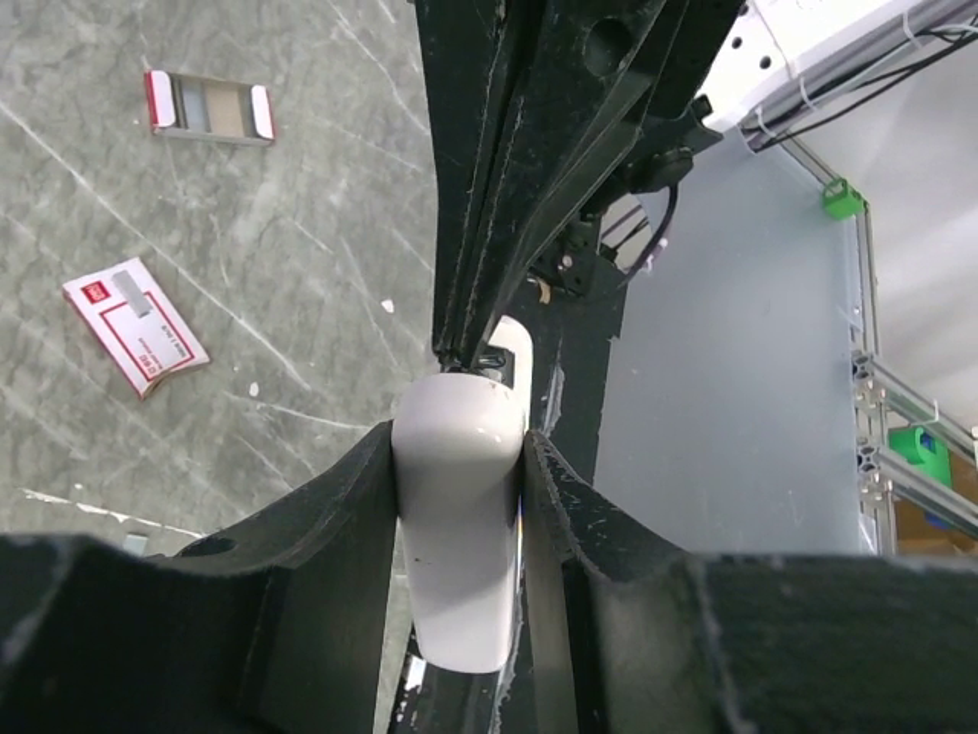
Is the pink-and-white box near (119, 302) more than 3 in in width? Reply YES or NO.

NO

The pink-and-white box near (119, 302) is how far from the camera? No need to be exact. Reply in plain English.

From the viewpoint of this photo, the pink-and-white box near (119, 302) is 31 cm away.

